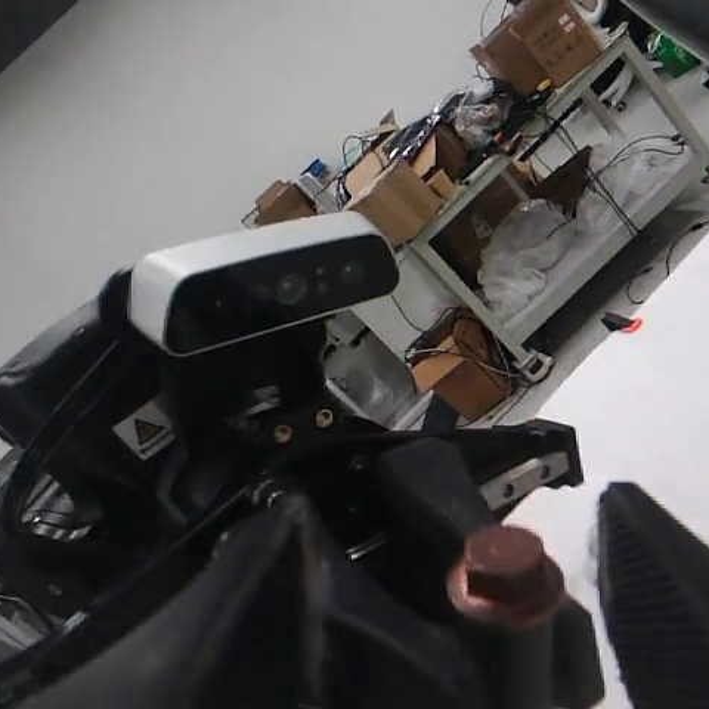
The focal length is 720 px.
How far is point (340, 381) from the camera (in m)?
3.52
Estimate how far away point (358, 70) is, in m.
3.40
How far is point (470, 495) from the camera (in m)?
0.19
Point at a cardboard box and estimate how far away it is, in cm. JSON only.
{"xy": [455, 372], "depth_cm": 244.8}
